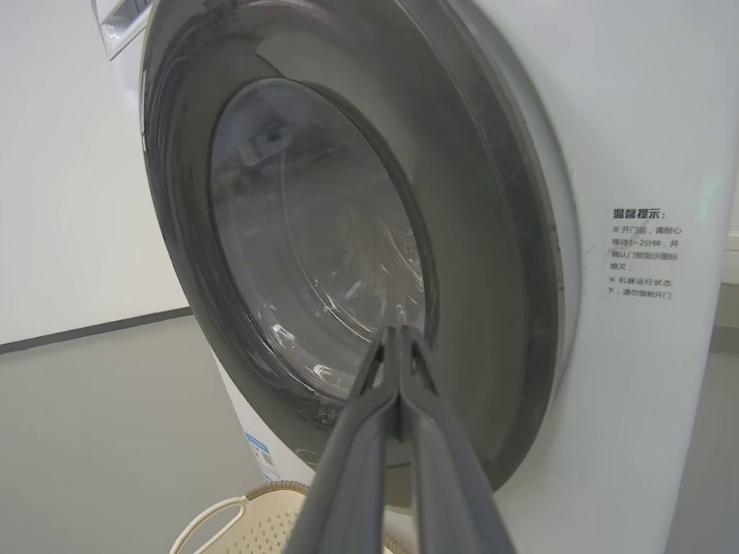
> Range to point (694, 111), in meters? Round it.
That's 0.14 m.
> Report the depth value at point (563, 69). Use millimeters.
I'd estimate 159 mm.
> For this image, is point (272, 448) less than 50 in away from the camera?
yes
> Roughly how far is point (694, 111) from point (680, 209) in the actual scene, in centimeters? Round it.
My estimate is 4 cm.
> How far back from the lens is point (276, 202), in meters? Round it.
About 0.39 m.
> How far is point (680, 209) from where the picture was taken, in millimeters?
Looks like 151 mm.
